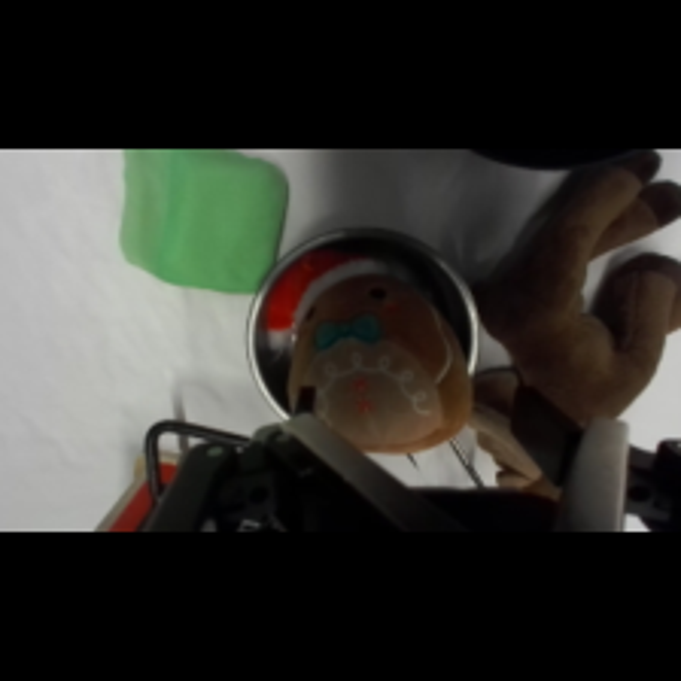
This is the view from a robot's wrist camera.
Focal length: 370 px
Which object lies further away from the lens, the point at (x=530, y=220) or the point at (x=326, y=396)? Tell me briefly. My answer is the point at (x=530, y=220).
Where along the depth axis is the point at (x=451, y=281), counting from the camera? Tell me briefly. The point at (x=451, y=281) sits about 20.6 centimetres away.
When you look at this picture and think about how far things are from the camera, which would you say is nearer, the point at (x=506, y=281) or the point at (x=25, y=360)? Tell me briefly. That would be the point at (x=506, y=281).
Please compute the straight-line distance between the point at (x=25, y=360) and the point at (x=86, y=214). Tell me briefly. Estimated: 12.4 centimetres.
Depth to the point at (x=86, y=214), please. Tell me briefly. Somewhere near 23.8 centimetres.
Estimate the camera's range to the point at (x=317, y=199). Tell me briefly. About 23.1 centimetres from the camera.
